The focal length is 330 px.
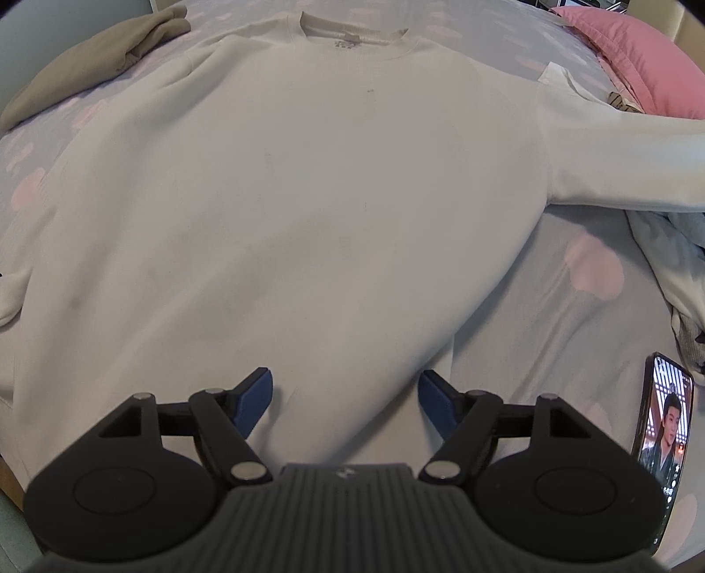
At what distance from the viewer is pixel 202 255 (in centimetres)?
20.4

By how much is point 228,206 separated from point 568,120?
354mm

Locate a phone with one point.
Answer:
(666,437)

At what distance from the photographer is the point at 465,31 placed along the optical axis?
44.5 centimetres

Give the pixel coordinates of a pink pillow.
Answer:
(639, 57)

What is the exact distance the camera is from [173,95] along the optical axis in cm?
27.5

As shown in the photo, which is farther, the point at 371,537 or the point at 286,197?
the point at 286,197

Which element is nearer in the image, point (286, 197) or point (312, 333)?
point (312, 333)

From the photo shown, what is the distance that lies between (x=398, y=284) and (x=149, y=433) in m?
0.157

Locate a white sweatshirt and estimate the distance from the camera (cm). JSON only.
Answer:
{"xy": [335, 199], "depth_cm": 22.6}

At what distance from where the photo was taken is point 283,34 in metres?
0.364

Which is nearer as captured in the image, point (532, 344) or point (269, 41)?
point (532, 344)

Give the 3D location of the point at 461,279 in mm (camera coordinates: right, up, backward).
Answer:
(68, 11, -191)

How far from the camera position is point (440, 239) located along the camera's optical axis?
211 mm

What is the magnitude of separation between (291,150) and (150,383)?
0.206 meters

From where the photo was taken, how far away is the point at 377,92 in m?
0.300

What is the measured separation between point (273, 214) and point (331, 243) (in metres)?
0.048

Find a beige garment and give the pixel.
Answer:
(88, 62)

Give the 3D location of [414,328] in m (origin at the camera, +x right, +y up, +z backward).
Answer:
(0.036, -0.017, -0.177)

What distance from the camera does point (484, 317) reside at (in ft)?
0.622

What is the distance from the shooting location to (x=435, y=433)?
6.27 inches
